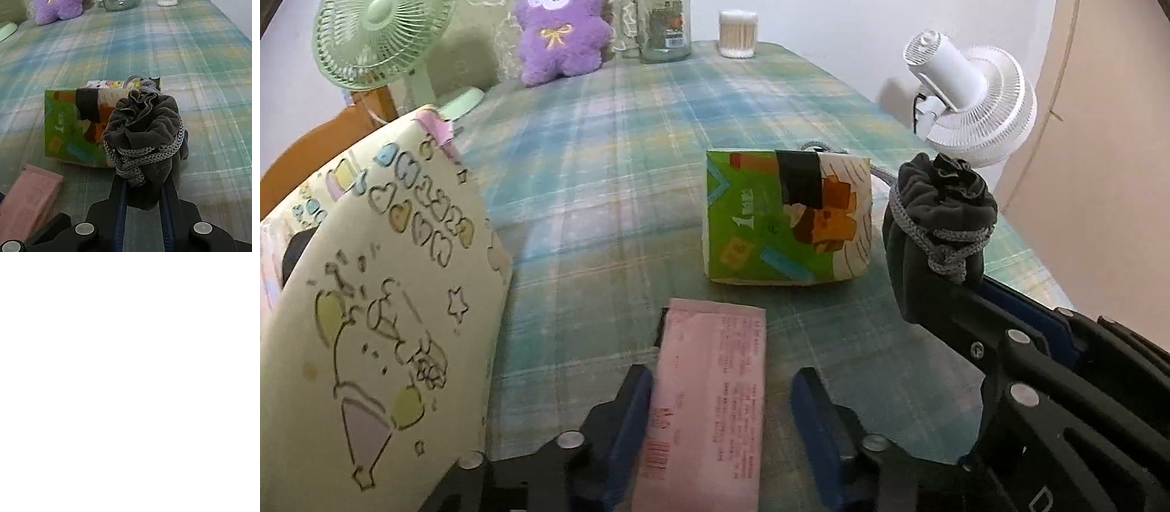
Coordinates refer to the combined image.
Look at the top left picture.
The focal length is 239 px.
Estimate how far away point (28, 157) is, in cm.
19.7
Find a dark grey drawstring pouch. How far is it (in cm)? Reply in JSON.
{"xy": [144, 127], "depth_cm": 11.5}
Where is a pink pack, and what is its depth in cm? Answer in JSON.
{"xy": [28, 205], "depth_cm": 15.0}
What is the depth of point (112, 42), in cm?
35.7
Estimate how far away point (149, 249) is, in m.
0.130
